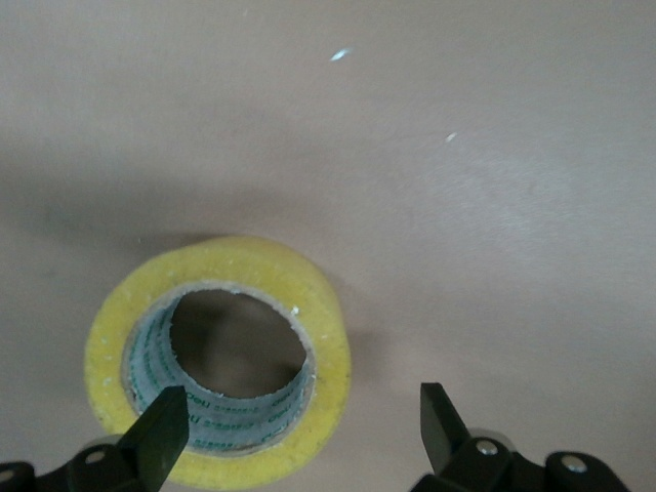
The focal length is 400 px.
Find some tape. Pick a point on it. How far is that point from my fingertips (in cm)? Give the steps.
Where the fingertips would meet: pixel (304, 392), depth ≈ 16.4 cm
Tape: pixel (247, 443), depth ≈ 18.0 cm
Forward = object depth - fingertip depth = 18.0 - 16.4 = 1.6 cm
Right of the fingertips ≈ -2.7 cm
Down from the fingertips ≈ 3.0 cm
Distance = sqrt(forward^2 + right^2 + down^2) = sqrt(1.6^2 + (-2.7)^2 + 3.0^2) = 4.3 cm
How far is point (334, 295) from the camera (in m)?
0.203
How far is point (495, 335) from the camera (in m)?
0.210
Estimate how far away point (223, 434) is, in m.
0.186
